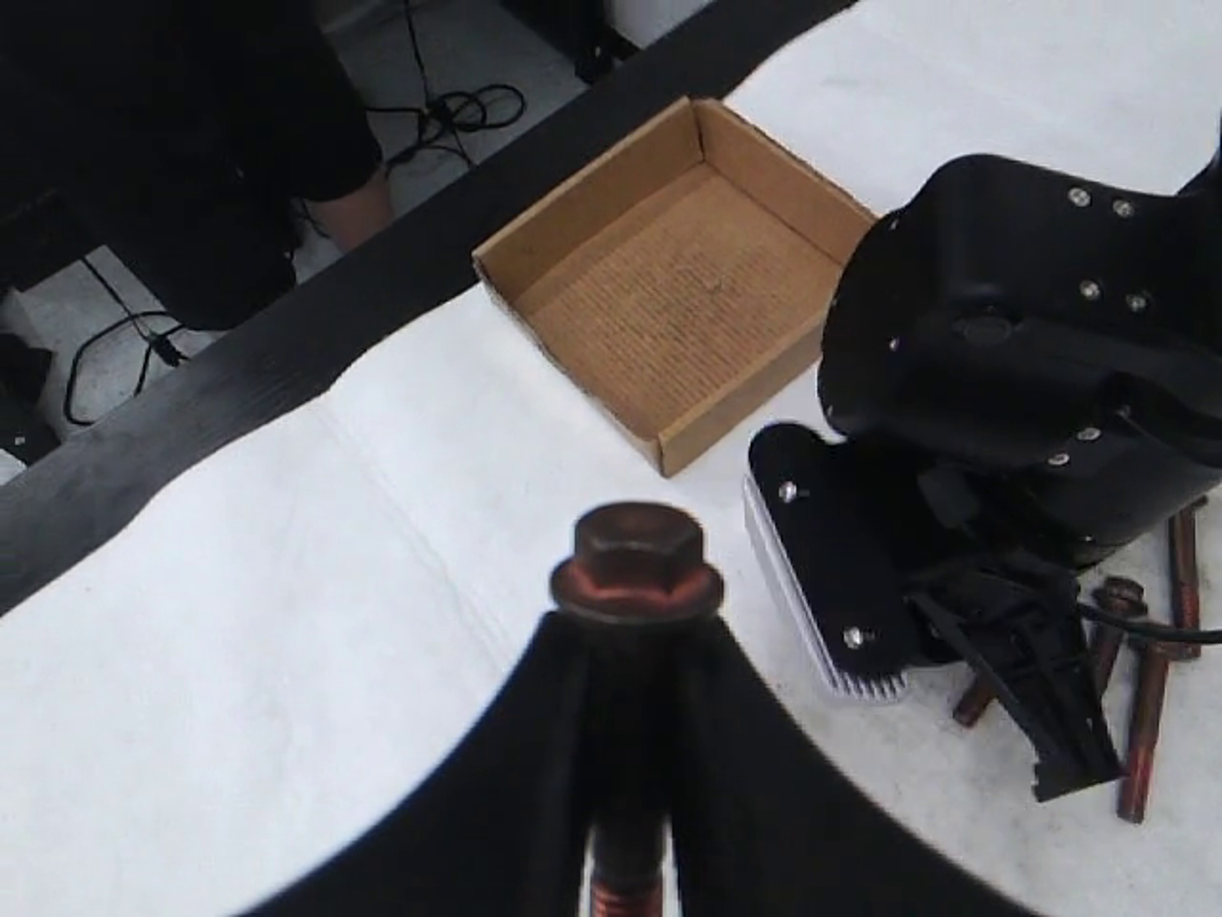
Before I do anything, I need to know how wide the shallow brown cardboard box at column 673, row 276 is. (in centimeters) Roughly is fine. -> 16 cm.
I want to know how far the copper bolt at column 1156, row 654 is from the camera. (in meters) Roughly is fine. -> 0.37 m.
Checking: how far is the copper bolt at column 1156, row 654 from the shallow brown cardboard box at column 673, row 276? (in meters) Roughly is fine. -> 0.28 m.
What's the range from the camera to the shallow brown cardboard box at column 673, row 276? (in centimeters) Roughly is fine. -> 51 cm.
